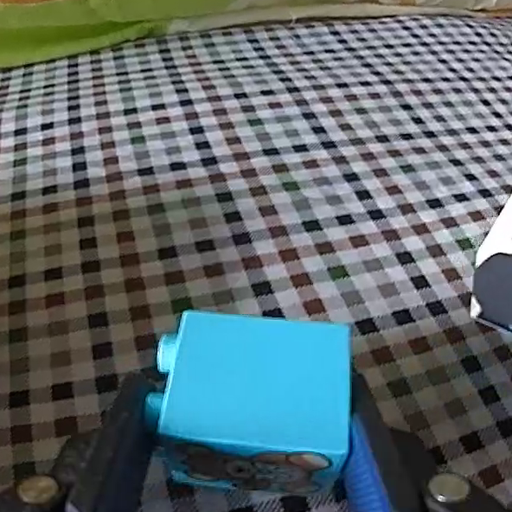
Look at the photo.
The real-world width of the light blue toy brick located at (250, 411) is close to 4.1 centimetres.
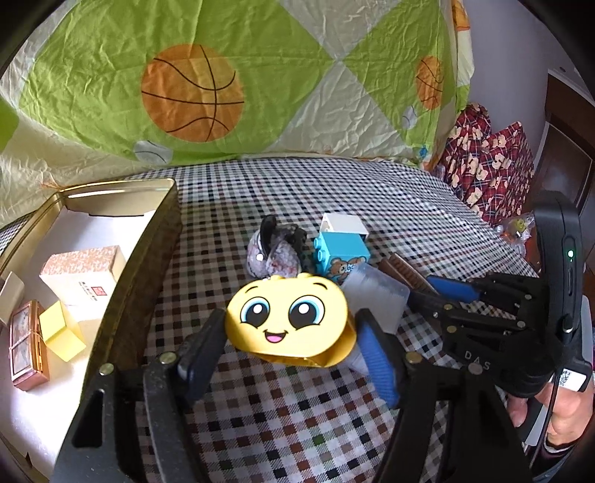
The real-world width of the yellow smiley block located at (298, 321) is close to 4.3 centimetres.
